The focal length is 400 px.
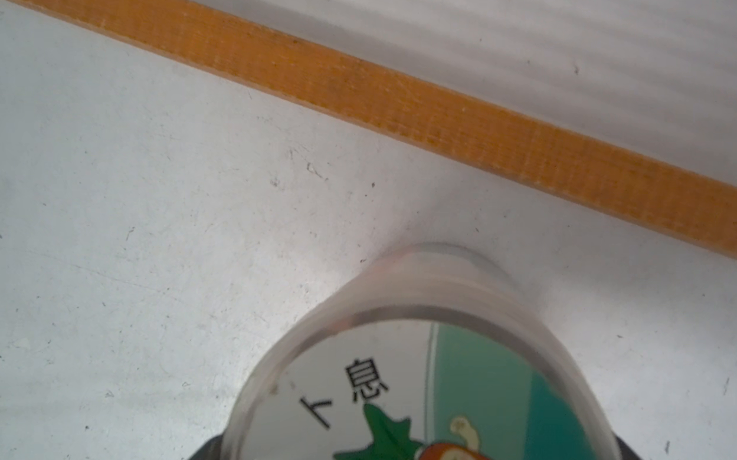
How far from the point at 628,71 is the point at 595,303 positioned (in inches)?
3.25

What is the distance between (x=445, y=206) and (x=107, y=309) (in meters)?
0.158

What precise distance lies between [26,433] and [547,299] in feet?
0.817

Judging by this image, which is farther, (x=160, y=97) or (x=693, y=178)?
(x=160, y=97)

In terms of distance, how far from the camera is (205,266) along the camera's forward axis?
18.2 centimetres

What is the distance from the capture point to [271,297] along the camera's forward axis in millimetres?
176

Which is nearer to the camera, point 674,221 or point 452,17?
point 674,221

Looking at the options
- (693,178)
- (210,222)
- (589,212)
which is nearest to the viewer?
(693,178)

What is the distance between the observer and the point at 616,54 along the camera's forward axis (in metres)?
0.136

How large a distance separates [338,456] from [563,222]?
117mm

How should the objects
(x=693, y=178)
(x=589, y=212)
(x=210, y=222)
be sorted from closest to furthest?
1. (x=693, y=178)
2. (x=589, y=212)
3. (x=210, y=222)

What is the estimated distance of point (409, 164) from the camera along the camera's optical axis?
158mm

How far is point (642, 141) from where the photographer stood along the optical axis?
136 mm

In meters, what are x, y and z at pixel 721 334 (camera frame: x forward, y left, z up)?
(0.136, -0.135, -0.037)

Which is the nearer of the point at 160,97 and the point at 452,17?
the point at 452,17

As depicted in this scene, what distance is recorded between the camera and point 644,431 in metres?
0.145

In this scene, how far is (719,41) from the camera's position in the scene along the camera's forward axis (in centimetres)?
12.8

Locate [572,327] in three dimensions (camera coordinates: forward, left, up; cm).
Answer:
(14.8, -8.1, -3.6)

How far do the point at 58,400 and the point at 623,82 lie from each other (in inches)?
10.91

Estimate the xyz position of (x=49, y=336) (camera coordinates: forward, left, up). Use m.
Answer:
(0.202, 0.146, -0.046)

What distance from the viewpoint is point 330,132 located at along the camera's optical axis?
0.165 m

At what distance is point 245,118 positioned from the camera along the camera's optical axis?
0.172 meters

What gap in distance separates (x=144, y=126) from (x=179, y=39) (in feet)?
0.144
